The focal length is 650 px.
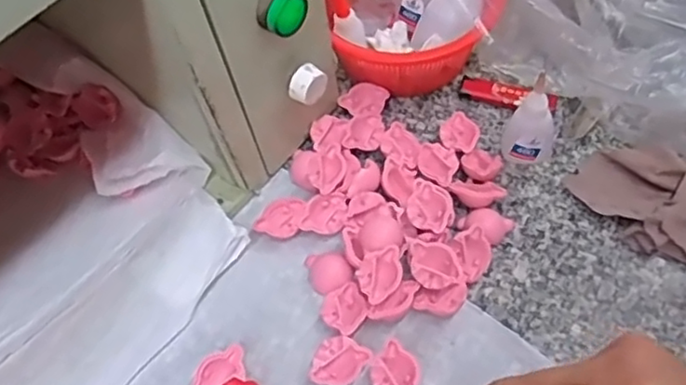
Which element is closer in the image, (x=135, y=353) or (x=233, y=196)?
(x=135, y=353)

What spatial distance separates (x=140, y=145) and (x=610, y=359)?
0.34 meters

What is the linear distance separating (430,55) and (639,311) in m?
0.22

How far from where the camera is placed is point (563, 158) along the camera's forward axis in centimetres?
47.1

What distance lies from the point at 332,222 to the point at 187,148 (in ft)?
0.37

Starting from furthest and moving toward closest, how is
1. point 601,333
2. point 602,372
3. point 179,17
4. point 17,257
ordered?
point 17,257 → point 601,333 → point 179,17 → point 602,372

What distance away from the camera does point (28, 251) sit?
17.59 inches

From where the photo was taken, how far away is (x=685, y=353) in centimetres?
39.4

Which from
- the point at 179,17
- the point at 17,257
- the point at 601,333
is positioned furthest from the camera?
the point at 17,257

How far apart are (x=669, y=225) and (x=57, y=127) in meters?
0.43

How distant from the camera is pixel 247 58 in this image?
1.269 feet

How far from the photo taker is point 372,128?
1.592 feet

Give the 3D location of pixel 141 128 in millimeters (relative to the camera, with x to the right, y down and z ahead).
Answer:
(-140, -45, 462)

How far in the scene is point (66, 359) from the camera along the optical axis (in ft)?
1.34

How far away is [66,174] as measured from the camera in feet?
1.55

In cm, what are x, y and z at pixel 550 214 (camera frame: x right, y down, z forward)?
(14.7, 1.5, 44.9)

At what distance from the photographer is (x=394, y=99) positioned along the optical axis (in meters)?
0.51

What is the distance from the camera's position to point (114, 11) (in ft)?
1.38

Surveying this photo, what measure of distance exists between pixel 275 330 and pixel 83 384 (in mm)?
117

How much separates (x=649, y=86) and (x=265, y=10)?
0.867 ft

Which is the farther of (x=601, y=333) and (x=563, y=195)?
(x=563, y=195)

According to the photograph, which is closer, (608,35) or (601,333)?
(601,333)

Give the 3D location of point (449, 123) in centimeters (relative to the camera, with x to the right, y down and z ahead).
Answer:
(8.0, -5.2, 47.9)
